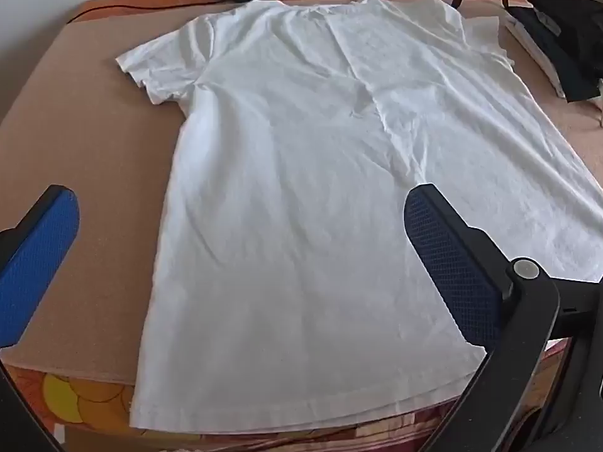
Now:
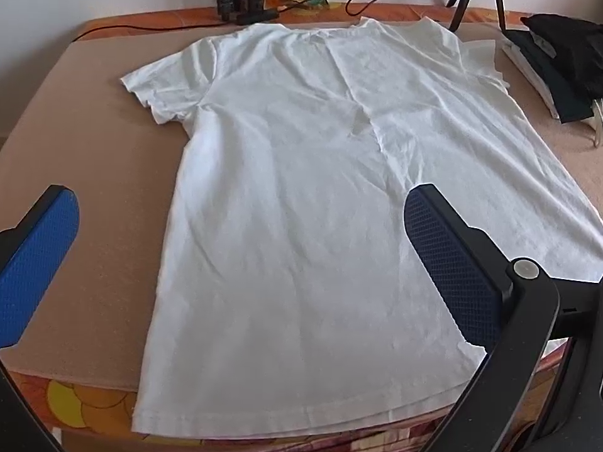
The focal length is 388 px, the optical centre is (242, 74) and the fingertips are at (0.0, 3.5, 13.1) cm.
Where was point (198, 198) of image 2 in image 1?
[195, 181]
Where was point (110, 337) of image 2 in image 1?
[106, 328]
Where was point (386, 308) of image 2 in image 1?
[392, 296]
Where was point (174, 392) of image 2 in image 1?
[172, 385]
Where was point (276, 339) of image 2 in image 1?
[278, 329]
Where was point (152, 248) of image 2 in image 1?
[148, 234]
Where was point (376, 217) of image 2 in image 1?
[380, 199]
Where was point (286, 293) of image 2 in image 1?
[287, 280]
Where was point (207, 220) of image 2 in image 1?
[204, 204]
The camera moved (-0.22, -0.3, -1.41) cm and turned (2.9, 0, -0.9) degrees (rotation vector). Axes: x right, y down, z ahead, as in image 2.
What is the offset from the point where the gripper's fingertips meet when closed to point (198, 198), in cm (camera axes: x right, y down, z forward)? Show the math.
In image 1: (195, 181)
Lens distortion: small
With the camera's turn undone = (195, 181) rotated by (-2.9, 0, 0.9) degrees = (192, 202)
Parallax in x = 192 − 198 = -6 px, too small to triangulate
Depth by eye ≈ 32.7 cm
Right of the camera ≈ -3.9 cm
Down from the camera ≈ 10.8 cm
Offset = (right, down, depth) − fingertips = (-3.9, 10.8, 32.7) − (0.0, 3.5, 13.1) = (-3.9, 7.3, 19.6) cm
Between the fingers? no
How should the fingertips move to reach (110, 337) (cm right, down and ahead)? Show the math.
In image 1: (106, 328)
Lens distortion: too large to triangulate
Depth by eye ≈ 21.7 cm
Right of the camera ≈ -9.4 cm
Down from the camera ≈ 18.6 cm
Offset = (right, down, depth) − fingertips = (-9.4, 18.6, 21.7) − (0.0, 3.5, 13.1) = (-9.4, 15.1, 8.6) cm
Between the fingers? no
